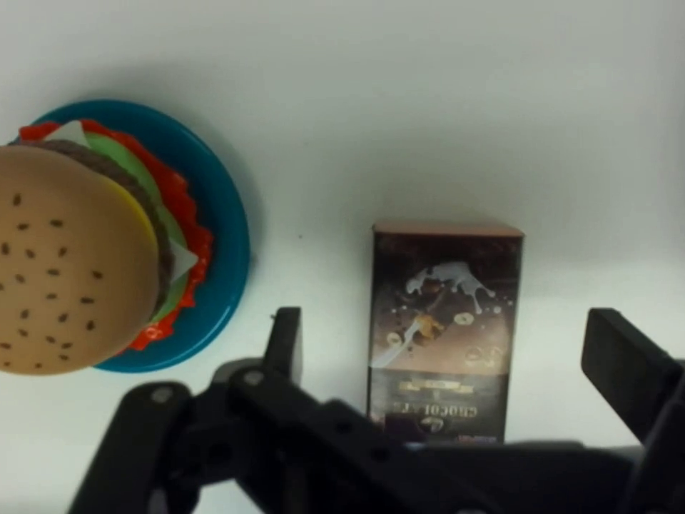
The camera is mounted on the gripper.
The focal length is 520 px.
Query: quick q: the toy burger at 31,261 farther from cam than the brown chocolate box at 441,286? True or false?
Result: False
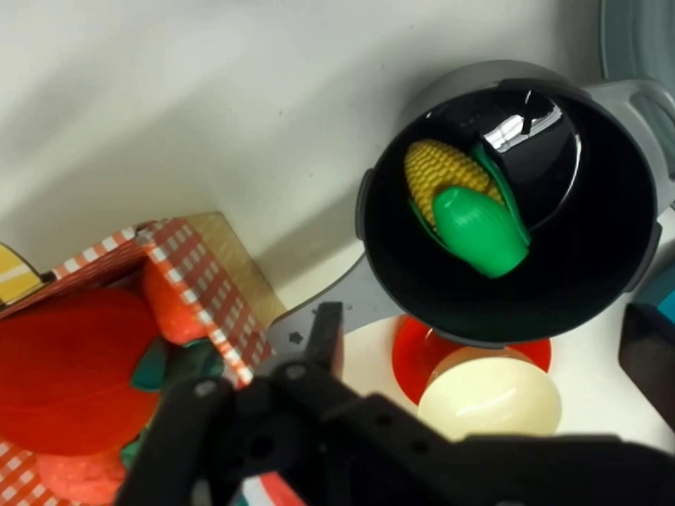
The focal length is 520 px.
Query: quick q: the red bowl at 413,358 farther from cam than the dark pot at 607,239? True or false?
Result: True
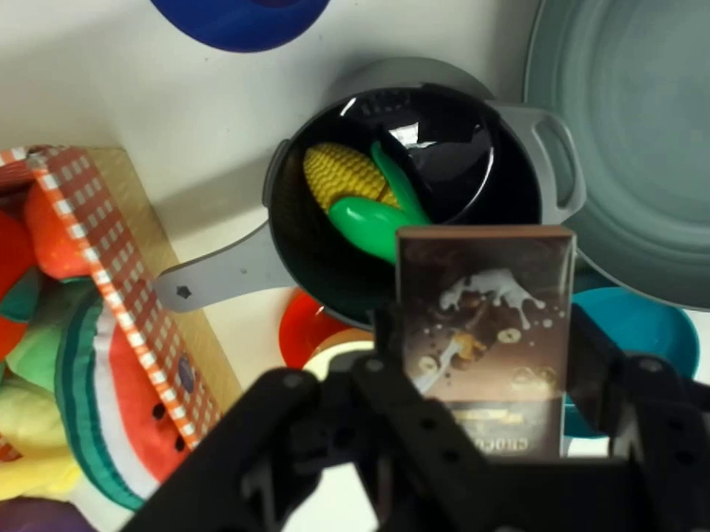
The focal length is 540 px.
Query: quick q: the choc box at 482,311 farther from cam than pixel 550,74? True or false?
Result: False
